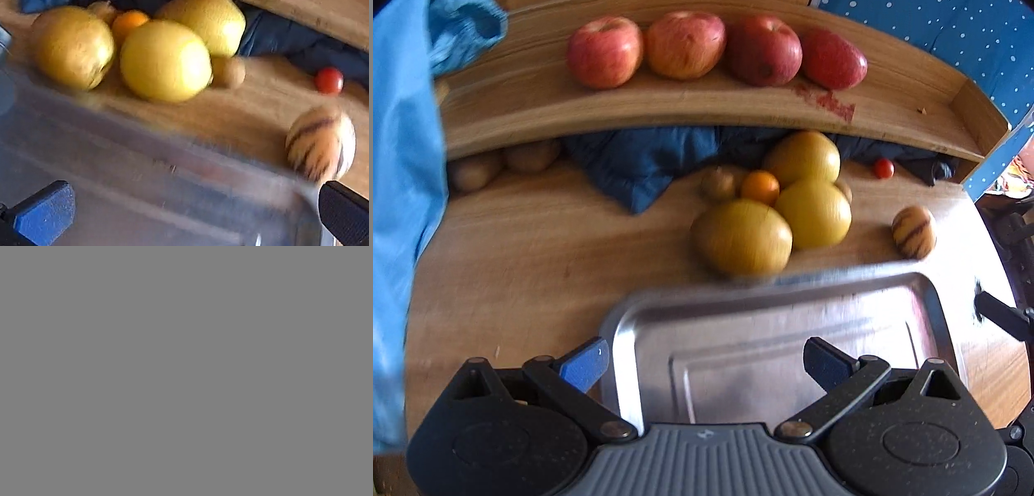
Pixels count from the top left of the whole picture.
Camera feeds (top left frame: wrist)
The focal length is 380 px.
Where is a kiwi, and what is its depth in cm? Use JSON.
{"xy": [229, 70], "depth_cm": 28.6}
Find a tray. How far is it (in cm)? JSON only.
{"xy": [141, 199], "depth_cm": 21.4}
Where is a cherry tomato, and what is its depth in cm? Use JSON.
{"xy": [329, 80], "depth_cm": 32.0}
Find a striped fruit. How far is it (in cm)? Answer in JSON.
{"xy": [321, 144], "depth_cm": 23.2}
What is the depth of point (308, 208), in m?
0.226
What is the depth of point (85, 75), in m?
0.234
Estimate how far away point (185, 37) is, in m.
0.253
